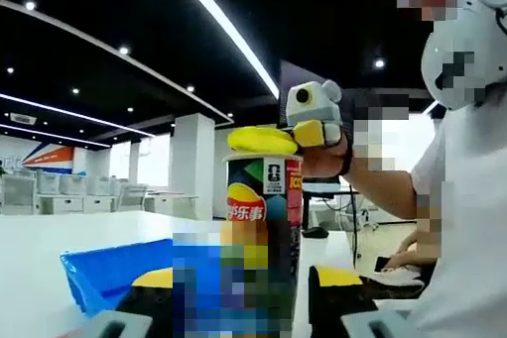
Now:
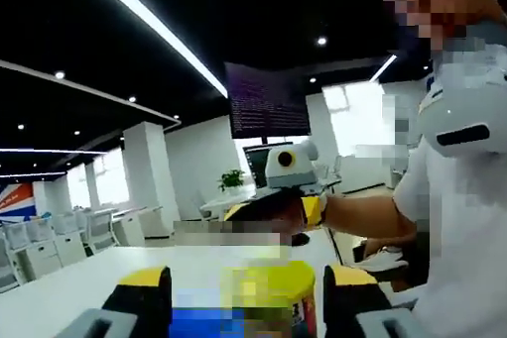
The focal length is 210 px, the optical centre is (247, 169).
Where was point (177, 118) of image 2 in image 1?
[230, 116]
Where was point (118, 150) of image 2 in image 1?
[167, 135]
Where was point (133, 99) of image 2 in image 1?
[191, 89]
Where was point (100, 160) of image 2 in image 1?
[147, 141]
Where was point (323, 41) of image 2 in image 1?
[381, 64]
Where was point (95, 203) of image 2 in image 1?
[133, 181]
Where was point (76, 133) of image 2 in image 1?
[129, 110]
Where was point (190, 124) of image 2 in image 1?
[242, 125]
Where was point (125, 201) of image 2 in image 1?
[163, 186]
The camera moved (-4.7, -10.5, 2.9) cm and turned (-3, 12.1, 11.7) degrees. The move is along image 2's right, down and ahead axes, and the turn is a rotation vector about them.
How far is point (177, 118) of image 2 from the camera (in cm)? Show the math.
Same point in image 1: (230, 116)
Lens distortion: small
With the camera's turn undone = (230, 116) rotated by (3, -12.1, -11.7) degrees = (171, 111)
Shift in y = 111 - 118 = -7 px, too small to triangulate
Depth ~ 472.4 cm
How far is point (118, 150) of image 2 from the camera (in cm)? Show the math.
Same point in image 1: (167, 135)
Lens distortion: too large to triangulate
Depth ~ 479.2 cm
